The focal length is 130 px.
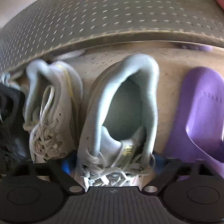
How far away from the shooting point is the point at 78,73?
198mm

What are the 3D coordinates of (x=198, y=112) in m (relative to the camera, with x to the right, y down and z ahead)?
(0.120, 0.000, 0.149)

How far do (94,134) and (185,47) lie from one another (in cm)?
19.3

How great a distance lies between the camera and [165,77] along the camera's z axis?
168mm

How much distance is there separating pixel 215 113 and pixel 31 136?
10.10 inches

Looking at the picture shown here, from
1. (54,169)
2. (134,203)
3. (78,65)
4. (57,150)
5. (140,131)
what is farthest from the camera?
(78,65)

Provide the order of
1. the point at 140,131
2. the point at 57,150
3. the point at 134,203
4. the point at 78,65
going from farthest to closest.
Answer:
the point at 78,65 > the point at 57,150 > the point at 140,131 > the point at 134,203

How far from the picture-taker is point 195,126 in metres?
0.149

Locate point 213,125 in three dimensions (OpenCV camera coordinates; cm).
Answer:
(14.5, 1.7, 14.1)

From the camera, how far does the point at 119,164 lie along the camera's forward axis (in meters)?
0.102

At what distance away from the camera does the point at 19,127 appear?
17.7cm

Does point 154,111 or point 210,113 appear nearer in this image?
point 154,111

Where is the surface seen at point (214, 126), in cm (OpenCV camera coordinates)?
(14.7, 1.8, 14.0)

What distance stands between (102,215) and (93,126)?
0.216 ft

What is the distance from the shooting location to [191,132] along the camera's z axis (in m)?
0.149

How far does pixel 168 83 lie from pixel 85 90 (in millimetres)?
123

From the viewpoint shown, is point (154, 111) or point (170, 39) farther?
point (170, 39)

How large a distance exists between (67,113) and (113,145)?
81mm

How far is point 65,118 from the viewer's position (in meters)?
0.150

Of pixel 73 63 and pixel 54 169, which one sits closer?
pixel 54 169

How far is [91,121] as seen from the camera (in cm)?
9.6

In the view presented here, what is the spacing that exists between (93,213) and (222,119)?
20.0 cm

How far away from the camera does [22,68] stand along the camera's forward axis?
8.05 inches
